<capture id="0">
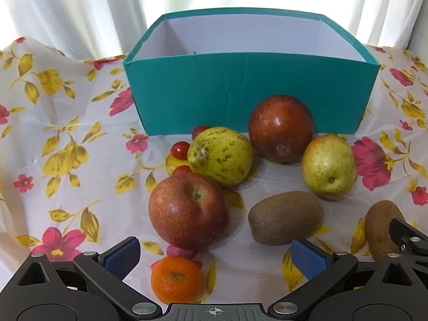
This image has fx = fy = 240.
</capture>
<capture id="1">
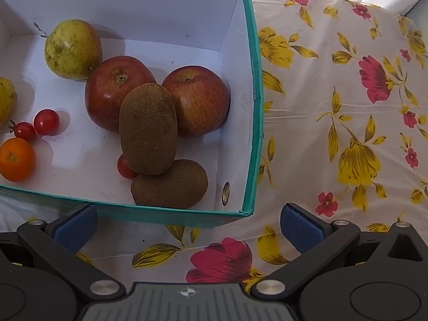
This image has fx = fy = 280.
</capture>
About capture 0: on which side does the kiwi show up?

Right

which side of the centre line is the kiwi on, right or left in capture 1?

Left

